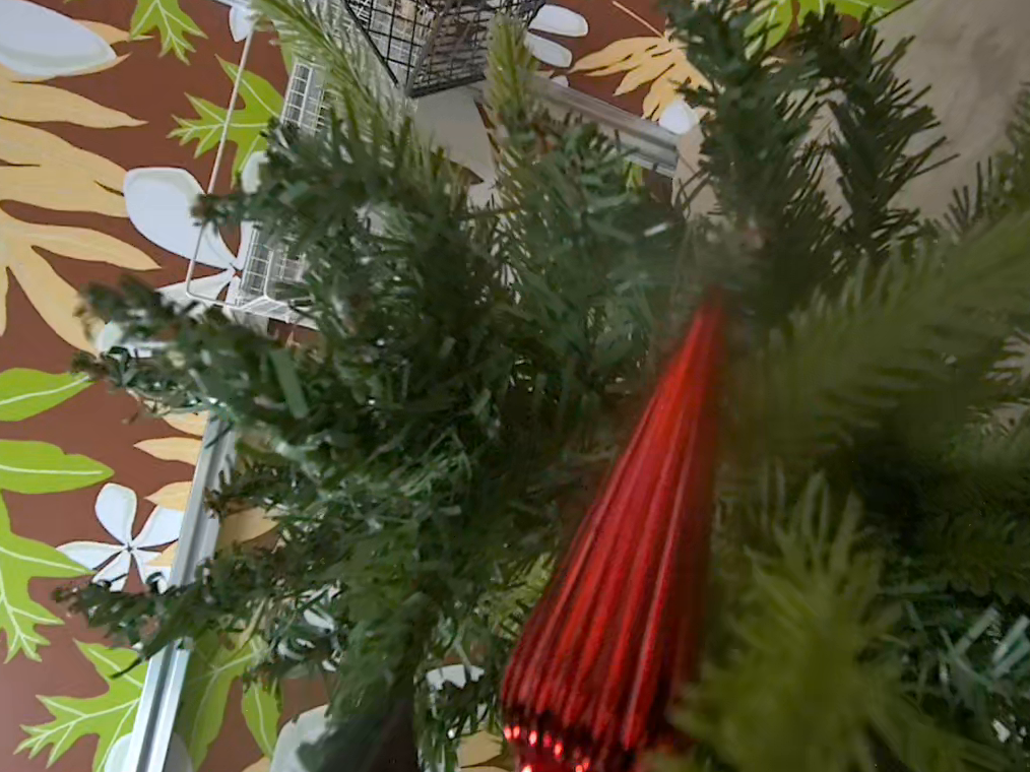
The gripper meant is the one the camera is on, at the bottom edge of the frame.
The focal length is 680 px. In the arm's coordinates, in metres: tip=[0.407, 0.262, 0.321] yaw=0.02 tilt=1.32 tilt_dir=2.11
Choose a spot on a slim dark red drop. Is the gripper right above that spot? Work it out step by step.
Slim dark red drop: pixel (626, 584)
Going straight down, the gripper lands at: (609, 736)
Offset right in the image ≈ 0.004 m
Offset up in the image ≈ 0.018 m
Image right, in the arm's axes = (cos(yaw), sin(yaw)) = (cos(0.02), sin(0.02)) = (1.000, 0.020)
Image up, in the arm's axes = (-sin(yaw), cos(yaw)) = (-0.020, 1.000)
Move = offset right × image right + offset up × image up = 0.004 × (1.000, 0.020) + 0.018 × (-0.020, 1.000) = (0.004, 0.018) m
Target = tip + move = (0.407, 0.262) + (0.004, 0.018) = (0.411, 0.280) m
Distance to move = √(0.004² + 0.018²) = 0.018 m
Lined up (within 0.02 m)? 0.018 < 0.02, so yes
